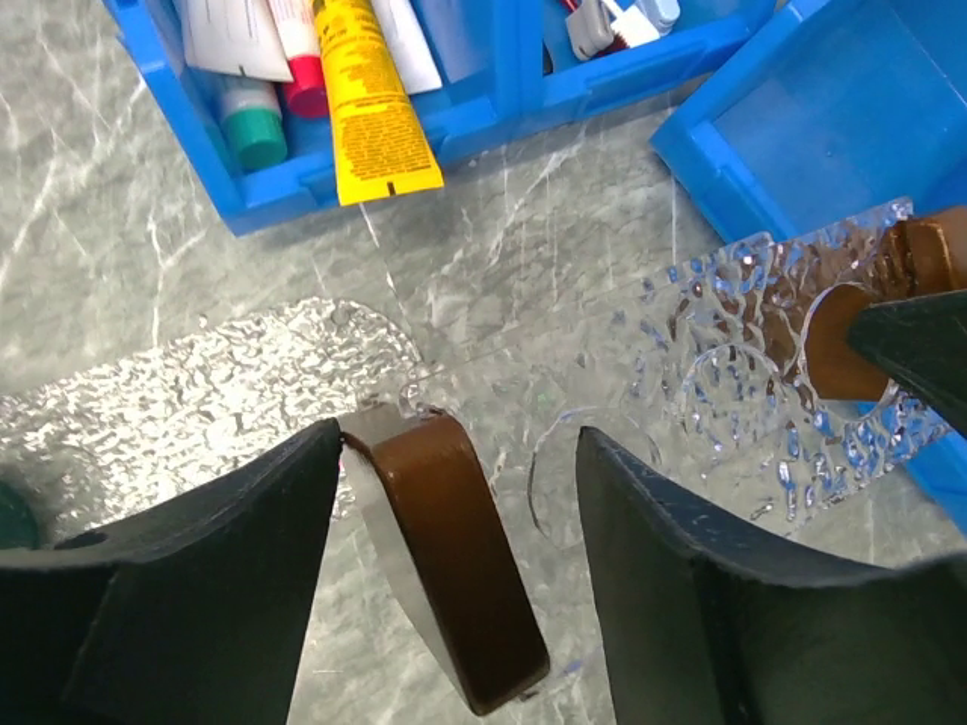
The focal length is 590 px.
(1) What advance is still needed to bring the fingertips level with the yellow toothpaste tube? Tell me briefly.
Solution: About 15.9 centimetres.
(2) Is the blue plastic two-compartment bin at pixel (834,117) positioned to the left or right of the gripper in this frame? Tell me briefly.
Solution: I'd say right.
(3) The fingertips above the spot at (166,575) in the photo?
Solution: Yes.
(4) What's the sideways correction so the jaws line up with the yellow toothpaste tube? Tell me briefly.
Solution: Maybe 4.1 centimetres left.
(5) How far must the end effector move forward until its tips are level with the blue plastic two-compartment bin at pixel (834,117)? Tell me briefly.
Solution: 29.2 centimetres.
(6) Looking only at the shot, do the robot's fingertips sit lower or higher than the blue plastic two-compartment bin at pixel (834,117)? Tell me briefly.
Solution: The robot's fingertips are lower in the shot.
